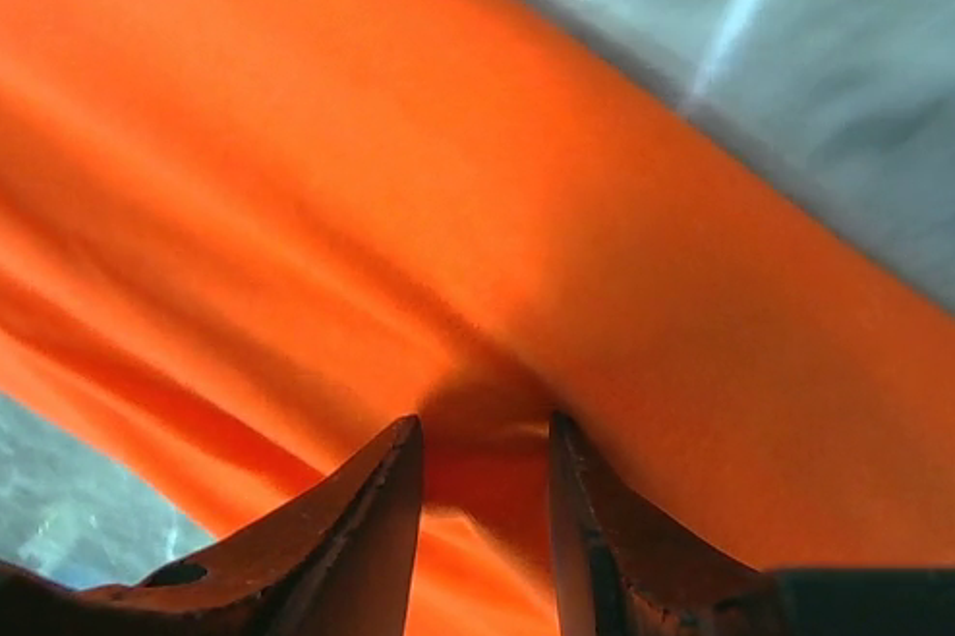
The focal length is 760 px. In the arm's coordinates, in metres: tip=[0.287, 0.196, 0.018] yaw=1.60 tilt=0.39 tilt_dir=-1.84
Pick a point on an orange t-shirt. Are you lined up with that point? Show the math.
Orange t-shirt: at (248, 184)
Going straight down, the gripper lands at: (484, 432)
Error right in the image ~ -0.042 m
Error up in the image ~ 0.047 m
Image right, in the arm's axes = (cos(yaw), sin(yaw)) = (cos(1.60), sin(1.60)) = (-0.029, 1.000)
Image up, in the arm's axes = (-sin(yaw), cos(yaw)) = (-1.000, -0.029)
Move = error right * image right + error up * image up = -0.042 * (-0.029, 1.000) + 0.047 * (-1.000, -0.029) = (-0.046, -0.043) m
Target = tip + move = (0.287, 0.196) + (-0.046, -0.043) = (0.241, 0.153) m
Distance to move = sqrt((-0.046)**2 + (-0.043)**2) = 0.063 m
Lined up (within 0.02 m)? 0.063 >= 0.02, so no
